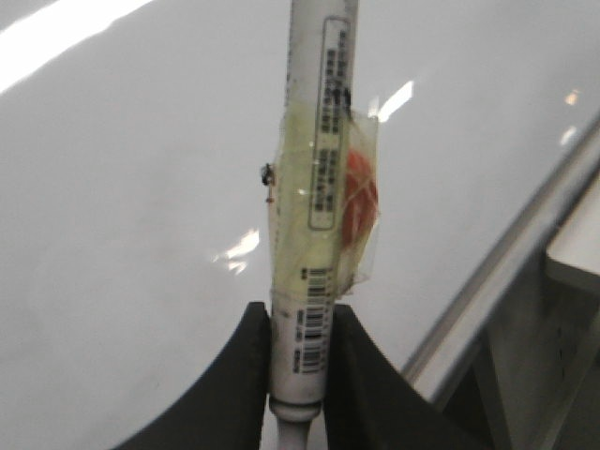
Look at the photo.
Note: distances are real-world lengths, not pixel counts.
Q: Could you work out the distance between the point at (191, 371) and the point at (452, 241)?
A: roughly 0.140 m
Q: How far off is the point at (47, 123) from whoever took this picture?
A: roughly 0.178 m
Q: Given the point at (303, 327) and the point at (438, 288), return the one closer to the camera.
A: the point at (303, 327)
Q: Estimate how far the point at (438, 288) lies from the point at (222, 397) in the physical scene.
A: roughly 0.173 m
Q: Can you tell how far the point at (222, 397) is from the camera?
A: roughly 0.073 m
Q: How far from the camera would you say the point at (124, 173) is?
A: roughly 0.184 m
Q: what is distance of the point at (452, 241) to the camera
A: roughly 0.236 m
